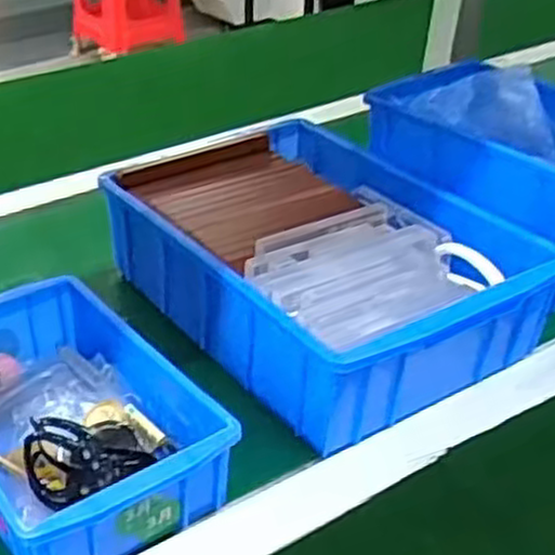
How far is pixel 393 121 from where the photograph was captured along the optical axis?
26.68 inches

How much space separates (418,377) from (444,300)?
0.177 feet

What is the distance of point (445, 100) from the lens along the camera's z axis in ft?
2.21

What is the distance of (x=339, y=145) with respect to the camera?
0.70m

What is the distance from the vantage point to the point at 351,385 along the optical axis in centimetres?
48.3

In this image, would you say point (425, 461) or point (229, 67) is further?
point (229, 67)

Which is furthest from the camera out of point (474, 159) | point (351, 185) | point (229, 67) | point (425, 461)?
point (229, 67)

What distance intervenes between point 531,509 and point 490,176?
0.804 feet

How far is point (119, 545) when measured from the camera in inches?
16.38

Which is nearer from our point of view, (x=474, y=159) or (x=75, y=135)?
(x=474, y=159)

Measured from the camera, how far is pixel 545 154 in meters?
0.71

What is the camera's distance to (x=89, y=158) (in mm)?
899

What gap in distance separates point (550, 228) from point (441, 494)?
0.680 ft

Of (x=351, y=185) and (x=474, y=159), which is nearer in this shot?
(x=474, y=159)

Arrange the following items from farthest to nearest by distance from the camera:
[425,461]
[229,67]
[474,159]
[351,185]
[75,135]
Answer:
[229,67] > [75,135] > [351,185] > [474,159] > [425,461]

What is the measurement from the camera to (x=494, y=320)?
0.55 m

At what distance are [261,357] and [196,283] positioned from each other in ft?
0.26

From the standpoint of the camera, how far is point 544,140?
0.71m

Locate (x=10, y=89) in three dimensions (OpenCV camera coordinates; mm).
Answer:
(-344, -238, 1067)

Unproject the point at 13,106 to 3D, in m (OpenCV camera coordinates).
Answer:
(-0.322, -0.205, 1.009)

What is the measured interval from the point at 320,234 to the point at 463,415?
154 mm

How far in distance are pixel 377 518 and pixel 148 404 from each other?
0.16m

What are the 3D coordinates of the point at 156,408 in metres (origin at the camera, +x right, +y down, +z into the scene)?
(-0.077, 0.083, 0.506)
